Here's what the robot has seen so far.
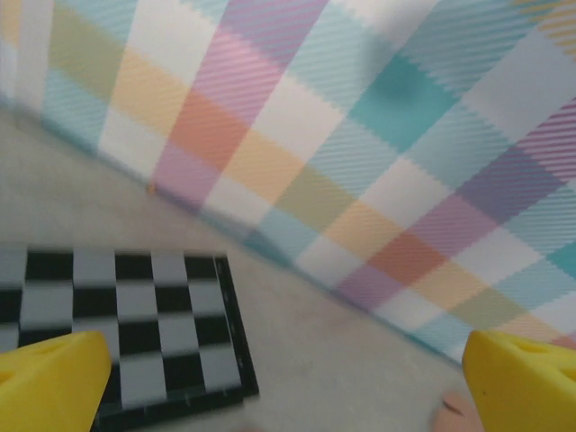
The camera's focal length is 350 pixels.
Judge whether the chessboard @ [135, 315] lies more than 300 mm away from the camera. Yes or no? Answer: Yes
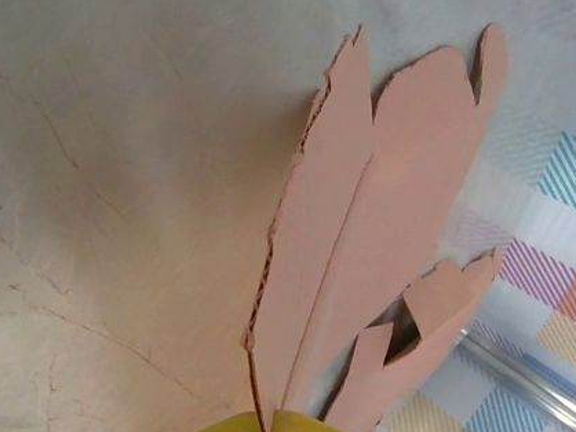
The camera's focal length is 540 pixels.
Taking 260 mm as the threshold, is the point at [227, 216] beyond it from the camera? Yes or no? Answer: No
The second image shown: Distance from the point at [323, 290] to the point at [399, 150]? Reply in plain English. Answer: ~83 mm
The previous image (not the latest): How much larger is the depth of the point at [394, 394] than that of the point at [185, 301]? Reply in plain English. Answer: By about 131 mm.
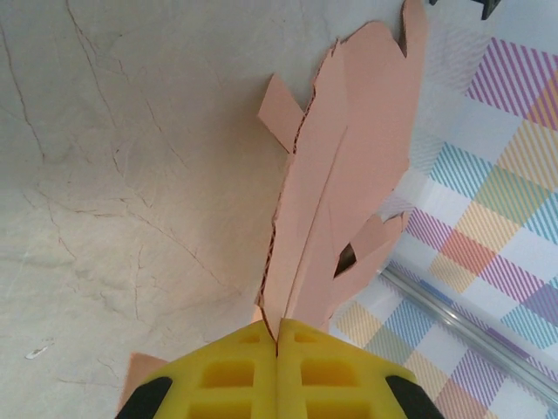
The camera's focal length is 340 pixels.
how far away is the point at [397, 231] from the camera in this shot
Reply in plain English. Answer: 611 mm, roughly.
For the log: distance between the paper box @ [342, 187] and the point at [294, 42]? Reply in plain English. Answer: About 168 mm, straight-line.
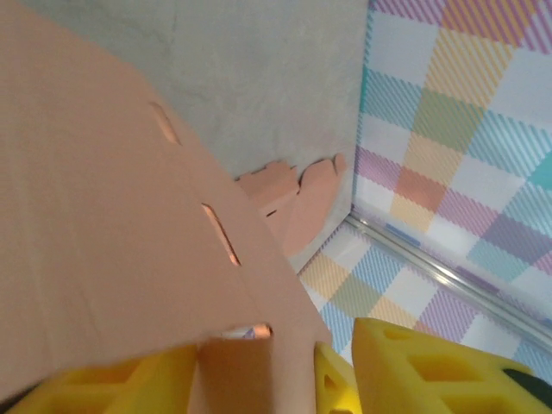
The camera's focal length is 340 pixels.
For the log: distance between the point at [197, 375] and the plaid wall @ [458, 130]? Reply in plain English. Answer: Somewhere around 516 mm.
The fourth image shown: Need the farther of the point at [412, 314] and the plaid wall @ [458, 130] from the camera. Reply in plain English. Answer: The point at [412, 314] is farther.
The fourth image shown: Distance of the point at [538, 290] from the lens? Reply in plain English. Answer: The point at [538, 290] sits about 614 mm away.
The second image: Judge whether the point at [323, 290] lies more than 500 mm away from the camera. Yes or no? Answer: No
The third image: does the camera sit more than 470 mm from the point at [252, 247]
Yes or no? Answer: No
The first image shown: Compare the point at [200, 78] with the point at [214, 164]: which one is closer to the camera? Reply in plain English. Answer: The point at [200, 78], I think.
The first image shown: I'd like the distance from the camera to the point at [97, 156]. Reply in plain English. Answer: Close to 527 mm.
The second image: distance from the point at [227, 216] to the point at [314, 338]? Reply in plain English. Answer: 156 mm
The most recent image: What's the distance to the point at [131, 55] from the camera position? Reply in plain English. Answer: That's 222 mm.
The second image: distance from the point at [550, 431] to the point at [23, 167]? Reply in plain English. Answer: Just about 892 mm.
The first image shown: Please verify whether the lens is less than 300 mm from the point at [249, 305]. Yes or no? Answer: No
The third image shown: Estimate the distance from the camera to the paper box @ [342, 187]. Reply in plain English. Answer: 320 mm from the camera.
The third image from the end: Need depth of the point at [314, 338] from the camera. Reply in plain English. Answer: About 320 mm from the camera.
